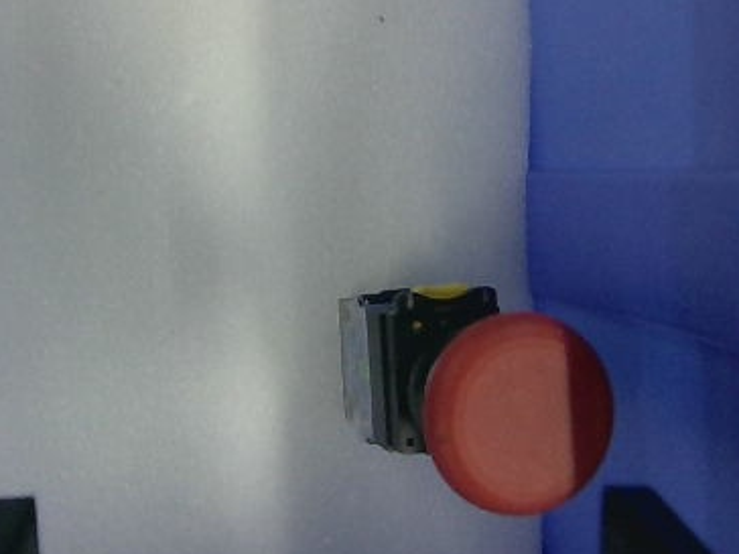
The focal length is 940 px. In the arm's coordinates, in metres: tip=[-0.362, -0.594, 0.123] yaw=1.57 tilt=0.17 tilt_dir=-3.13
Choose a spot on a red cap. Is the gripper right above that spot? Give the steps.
Red cap: at (516, 396)
Going straight down, the gripper lands at: (290, 415)
Gap right in the picture ≈ 0.041 m
Gap up in the picture ≈ 0.016 m
Picture right, in the arm's axes = (cos(yaw), sin(yaw)) = (cos(1.57), sin(1.57)) = (0.001, 1.000)
Picture up, in the arm's axes = (-sin(yaw), cos(yaw)) = (-1.000, 0.001)
Move = gap right * picture right + gap up * picture up = 0.041 * (0.001, 1.000) + 0.016 * (-1.000, 0.001) = (-0.016, 0.041) m
Target = tip + move = (-0.362, -0.594) + (-0.016, 0.041) = (-0.378, -0.553) m
Length of the move = sqrt((-0.016)^2 + 0.041^2) = 0.044 m
Lined up (within 0.02 m)? 0.044 >= 0.02, so no
